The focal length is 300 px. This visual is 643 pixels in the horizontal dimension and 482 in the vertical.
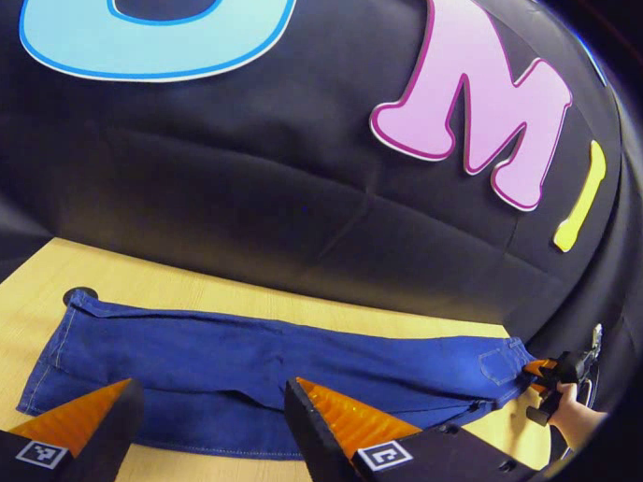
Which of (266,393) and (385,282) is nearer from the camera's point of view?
(266,393)

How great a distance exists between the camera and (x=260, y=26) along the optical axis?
0.194 m

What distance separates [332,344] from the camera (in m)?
0.431

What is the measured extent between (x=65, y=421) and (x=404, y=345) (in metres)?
0.495

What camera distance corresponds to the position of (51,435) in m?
0.049

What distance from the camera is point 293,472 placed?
0.231 meters

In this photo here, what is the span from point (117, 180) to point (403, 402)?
52.6 cm

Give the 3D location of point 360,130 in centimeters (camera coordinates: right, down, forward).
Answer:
(4.6, -12.4, 28.4)

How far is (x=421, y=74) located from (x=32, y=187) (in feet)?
1.687

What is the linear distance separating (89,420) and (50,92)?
1.153ft

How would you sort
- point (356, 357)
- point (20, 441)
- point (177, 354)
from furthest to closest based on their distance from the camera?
point (356, 357)
point (177, 354)
point (20, 441)

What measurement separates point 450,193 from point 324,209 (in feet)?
0.546

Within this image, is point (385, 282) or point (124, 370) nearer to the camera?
point (124, 370)

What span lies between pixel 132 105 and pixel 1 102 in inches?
7.76

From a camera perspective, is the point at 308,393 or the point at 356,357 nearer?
the point at 308,393

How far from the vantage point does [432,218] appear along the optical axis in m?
0.381

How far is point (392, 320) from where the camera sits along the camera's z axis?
540 mm

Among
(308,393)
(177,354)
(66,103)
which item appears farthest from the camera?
(177,354)

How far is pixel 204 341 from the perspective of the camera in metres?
0.342

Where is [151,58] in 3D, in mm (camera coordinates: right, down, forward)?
(-134, -196, 193)

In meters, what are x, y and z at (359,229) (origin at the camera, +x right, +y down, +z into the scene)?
(0.049, -0.017, 0.382)

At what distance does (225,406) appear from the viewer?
27.7 centimetres

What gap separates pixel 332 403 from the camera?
0.120 meters
